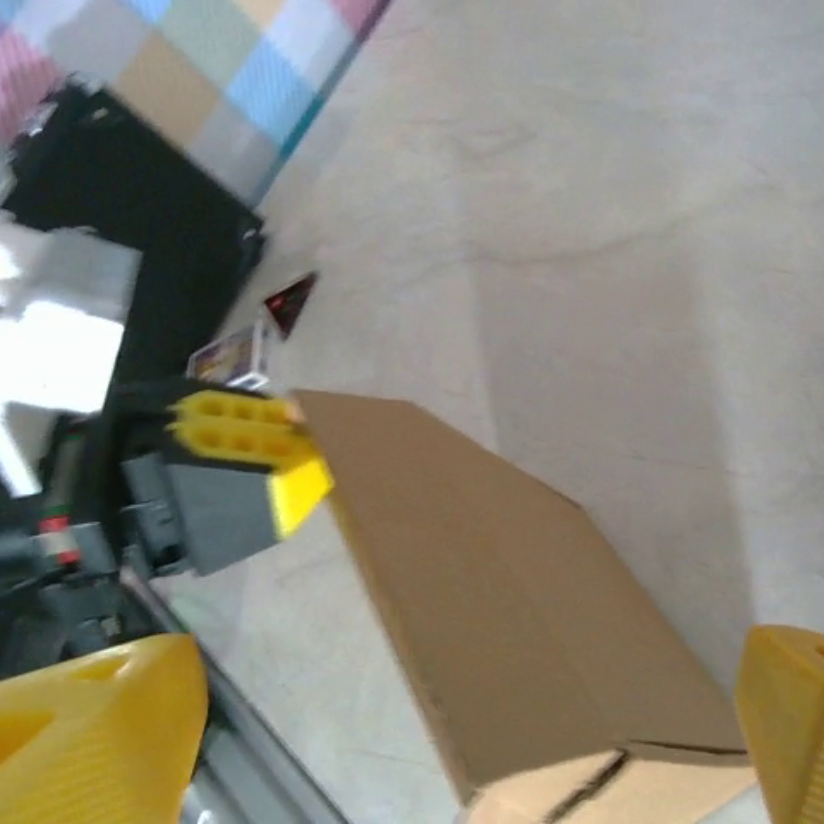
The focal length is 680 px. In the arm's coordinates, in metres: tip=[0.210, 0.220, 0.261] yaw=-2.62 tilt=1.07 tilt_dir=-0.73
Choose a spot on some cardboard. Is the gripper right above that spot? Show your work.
Cardboard: pixel (570, 708)
Spot straight below the gripper: (720, 741)
Gap right in the image ≈ -0.020 m
Gap up in the image ≈ 0.005 m
Image right, in the arm's axes = (cos(yaw), sin(yaw)) = (cos(-2.62), sin(-2.62)) = (-0.867, -0.498)
Image up, in the arm's axes = (-sin(yaw), cos(yaw)) = (0.498, -0.867)
Move = gap right * image right + gap up * image up = -0.020 * (-0.867, -0.498) + 0.005 * (0.498, -0.867) = (0.020, 0.006) m
Target = tip + move = (0.210, 0.220) + (0.020, 0.006) = (0.230, 0.226) m
Distance to move = sqrt(0.020^2 + 0.006^2) = 0.021 m
Lined up (within 0.02 m)? 0.021 >= 0.02, so no
